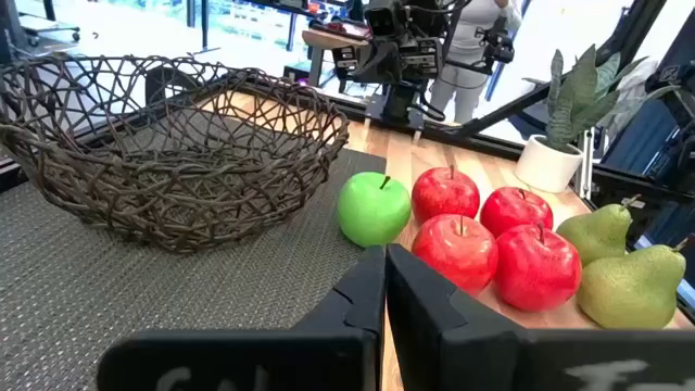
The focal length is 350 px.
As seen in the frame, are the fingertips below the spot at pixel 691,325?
nope
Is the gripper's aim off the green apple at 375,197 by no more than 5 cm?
nope
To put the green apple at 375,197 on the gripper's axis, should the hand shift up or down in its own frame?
down
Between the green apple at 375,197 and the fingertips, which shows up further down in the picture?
the fingertips
